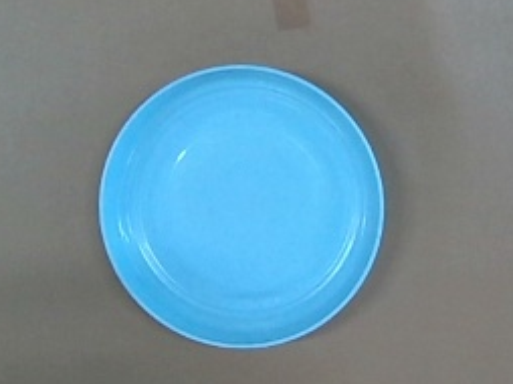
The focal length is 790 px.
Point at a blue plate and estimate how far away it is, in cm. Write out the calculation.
Position in the image: (241, 207)
Endpoints: (99, 207), (384, 207)
Span in the image = 384 - 99 = 285 px
True span ≈ 19.9 cm
Depth = focal length * true span / span in the image = 790 * 19.9 / 285 = 55.2 cm
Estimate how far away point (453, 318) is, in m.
0.570
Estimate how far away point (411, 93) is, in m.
0.562
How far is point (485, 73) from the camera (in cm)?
56.0
